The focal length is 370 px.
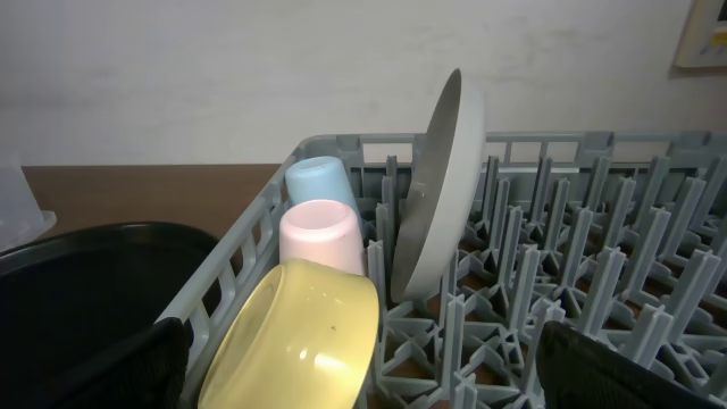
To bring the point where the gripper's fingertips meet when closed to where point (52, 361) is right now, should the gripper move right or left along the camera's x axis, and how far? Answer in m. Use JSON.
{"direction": "left", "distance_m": 0.262}

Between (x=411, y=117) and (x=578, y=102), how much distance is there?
0.251 meters

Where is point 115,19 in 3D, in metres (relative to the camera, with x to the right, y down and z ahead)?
(-0.390, -0.292, 0.581)

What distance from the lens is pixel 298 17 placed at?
1.791 feet

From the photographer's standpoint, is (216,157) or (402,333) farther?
(216,157)

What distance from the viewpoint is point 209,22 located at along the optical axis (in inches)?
22.26

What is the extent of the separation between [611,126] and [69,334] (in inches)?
28.94

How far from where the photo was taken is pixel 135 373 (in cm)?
7.4

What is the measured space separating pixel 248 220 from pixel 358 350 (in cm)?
17.0

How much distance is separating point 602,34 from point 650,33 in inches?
2.35

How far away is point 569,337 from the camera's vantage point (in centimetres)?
8.2

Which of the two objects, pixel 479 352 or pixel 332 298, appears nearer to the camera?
pixel 332 298

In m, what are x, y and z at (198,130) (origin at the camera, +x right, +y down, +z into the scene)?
(-0.291, -0.132, 0.660)

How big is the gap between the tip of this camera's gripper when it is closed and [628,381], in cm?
5.7

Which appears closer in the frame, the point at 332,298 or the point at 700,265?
the point at 332,298

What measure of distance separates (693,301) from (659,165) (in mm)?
183

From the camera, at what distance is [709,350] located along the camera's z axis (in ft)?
0.875

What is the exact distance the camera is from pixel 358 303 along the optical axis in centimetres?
17.9

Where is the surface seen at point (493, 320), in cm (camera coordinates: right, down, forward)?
(11.0, 9.7, 30.3)

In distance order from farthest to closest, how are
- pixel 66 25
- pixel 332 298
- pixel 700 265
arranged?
pixel 66 25
pixel 700 265
pixel 332 298

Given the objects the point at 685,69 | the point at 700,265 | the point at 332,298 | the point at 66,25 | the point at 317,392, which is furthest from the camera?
the point at 66,25

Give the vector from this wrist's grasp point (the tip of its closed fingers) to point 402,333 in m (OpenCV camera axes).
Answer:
(0.034, 0.068, 0.198)

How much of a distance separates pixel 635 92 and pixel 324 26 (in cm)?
46.9

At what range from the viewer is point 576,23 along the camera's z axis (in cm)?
50.2

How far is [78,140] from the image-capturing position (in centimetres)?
70.0

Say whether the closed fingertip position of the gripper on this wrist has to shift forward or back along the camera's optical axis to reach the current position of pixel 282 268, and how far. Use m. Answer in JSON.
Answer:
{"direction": "forward", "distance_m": 0.113}

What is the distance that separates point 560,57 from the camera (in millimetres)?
525
